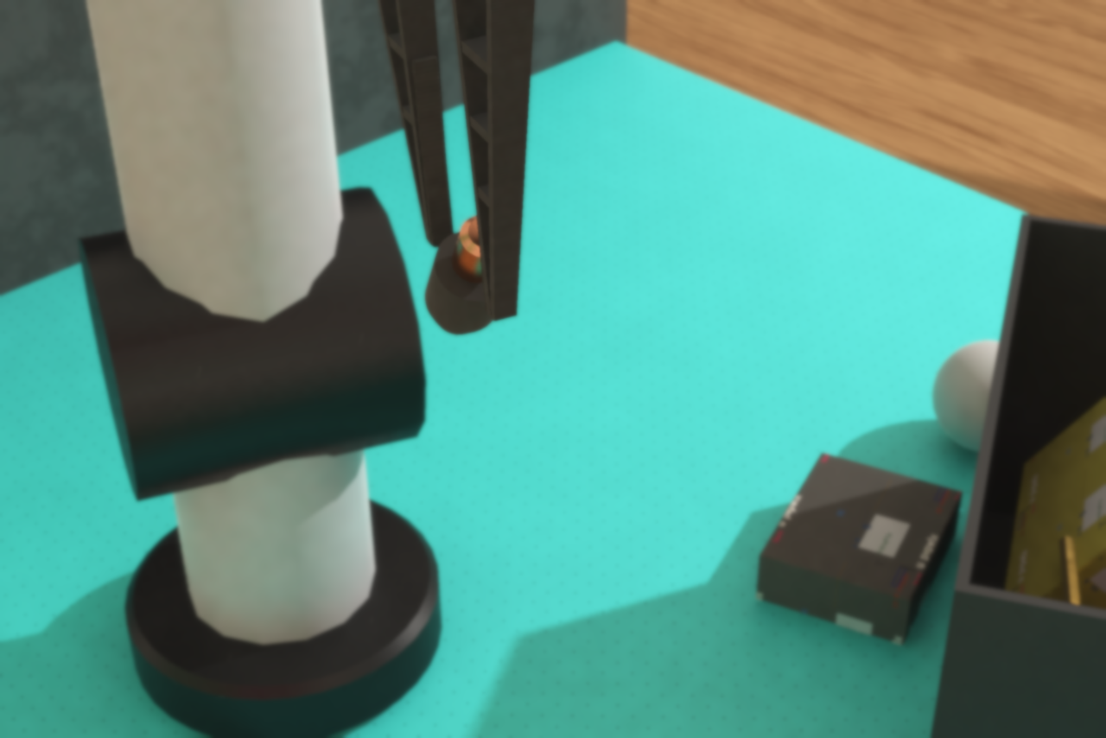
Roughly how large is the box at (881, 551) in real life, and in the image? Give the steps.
True size ~ 7.7 cm
Edge pixels: (780, 519), (939, 570)
Apparent size = sqrt((939 - 780)**2 + (570 - 519)**2) = 167 px
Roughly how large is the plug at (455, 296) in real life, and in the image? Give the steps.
True size ~ 2.1 cm
Edge pixels: (446, 236), (462, 334)
Apparent size = sqrt((462 - 446)**2 + (334 - 236)**2) = 99 px
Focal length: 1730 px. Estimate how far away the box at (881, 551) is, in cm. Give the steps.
Depth = focal length * true size / apparent size = 1730 * 7.7 / 167 = 79.8 cm
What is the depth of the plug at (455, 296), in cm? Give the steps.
Depth = focal length * true size / apparent size = 1730 * 2.1 / 99 = 36.7 cm
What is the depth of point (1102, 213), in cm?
245.3
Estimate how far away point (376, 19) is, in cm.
116.0
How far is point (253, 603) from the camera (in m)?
0.73
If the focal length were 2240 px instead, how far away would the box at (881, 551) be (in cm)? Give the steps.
Depth = focal length * true size / apparent size = 2240 * 7.7 / 167 = 103.3 cm
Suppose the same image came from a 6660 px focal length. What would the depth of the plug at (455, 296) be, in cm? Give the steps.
Depth = focal length * true size / apparent size = 6660 * 2.1 / 99 = 141.3 cm
